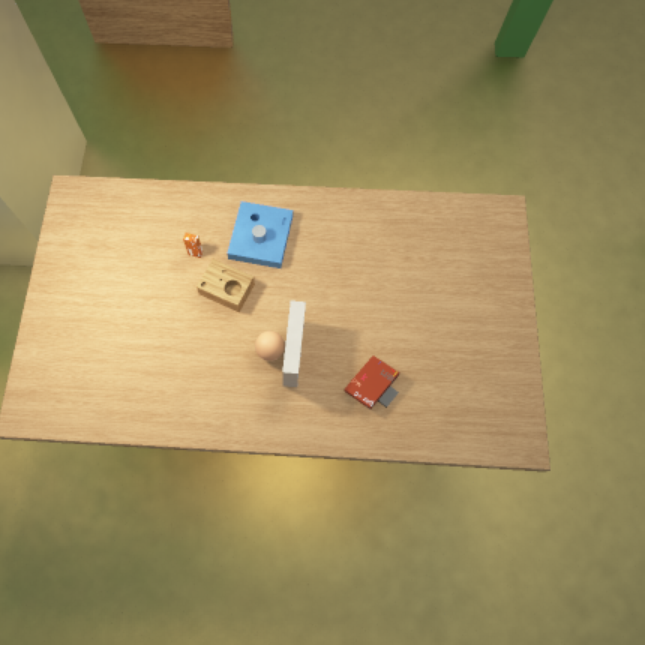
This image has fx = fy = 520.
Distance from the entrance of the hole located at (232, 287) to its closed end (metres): 0.024 m
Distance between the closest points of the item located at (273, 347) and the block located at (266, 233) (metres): 0.177 m
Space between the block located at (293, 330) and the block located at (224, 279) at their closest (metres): 0.116 m
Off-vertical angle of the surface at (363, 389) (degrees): 77°
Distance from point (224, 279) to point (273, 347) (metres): 0.209 m
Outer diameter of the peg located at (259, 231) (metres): 0.033 m
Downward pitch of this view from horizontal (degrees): 67°
